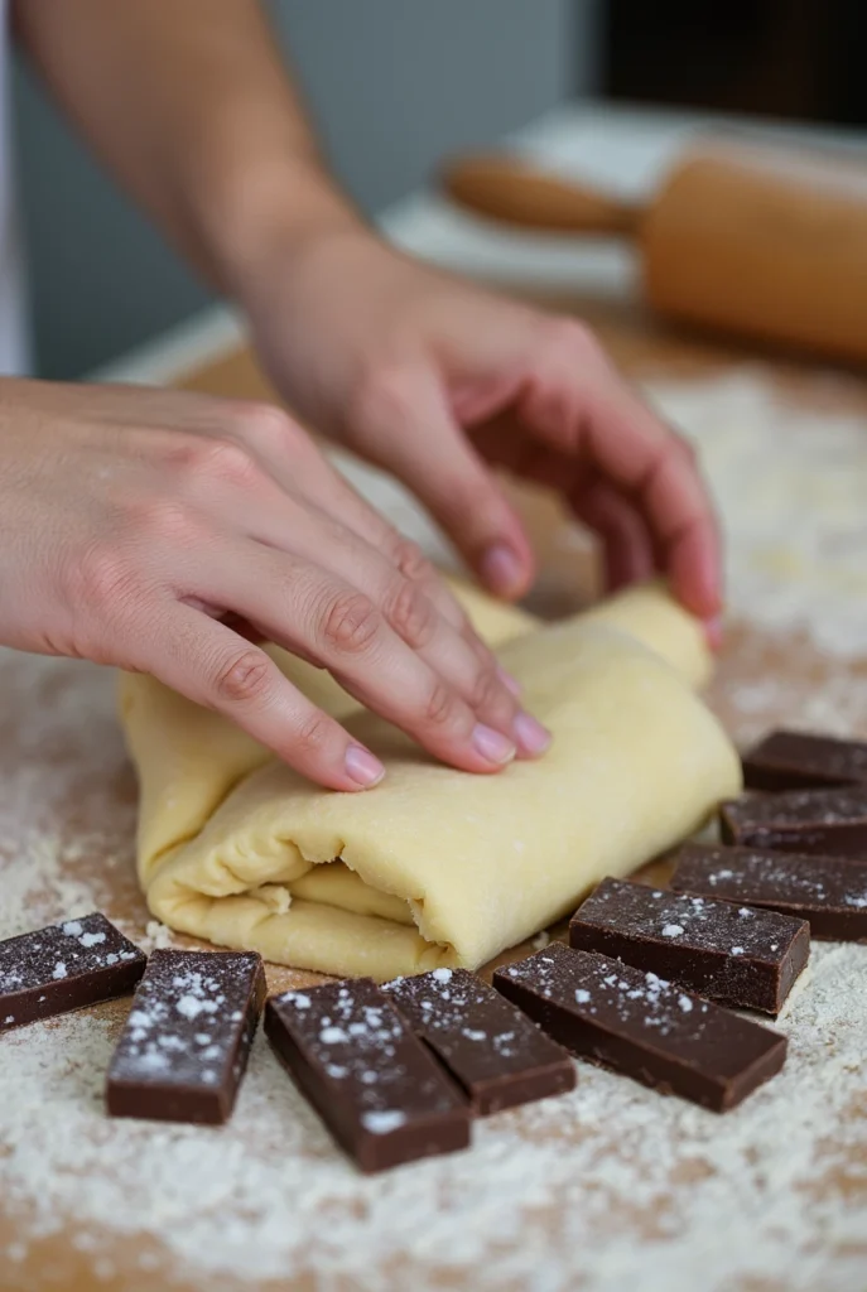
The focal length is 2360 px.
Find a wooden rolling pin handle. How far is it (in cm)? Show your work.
Location: (535, 198)
Edges: (442, 174), (639, 223)
Apparent size = √((639 - 442)² + (223 - 174)²) = 203 px
Real size ≈ 8.7 cm
Distance = focal length · real size / apparent size = 2360 · 8.7 / 203 = 101.1 cm
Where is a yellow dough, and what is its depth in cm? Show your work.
Location: (430, 813)
Edges: (141, 880), (719, 731)
Apparent size = √((719 - 141)² + (880 - 731)²) = 597 px
Real size ≈ 15.7 cm
Distance = focal length · real size / apparent size = 2360 · 15.7 / 597 = 62.1 cm
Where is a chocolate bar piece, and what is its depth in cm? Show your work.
Location: (644, 1025)
Edges: (496, 970), (770, 1076)
Apparent size = √((770 - 496)² + (1076 - 970)²) = 294 px
Real size ≈ 7.0 cm
Distance = focal length · real size / apparent size = 2360 · 7.0 / 294 = 56.2 cm
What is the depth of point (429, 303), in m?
0.767
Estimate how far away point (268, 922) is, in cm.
61.5
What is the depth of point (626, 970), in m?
0.578
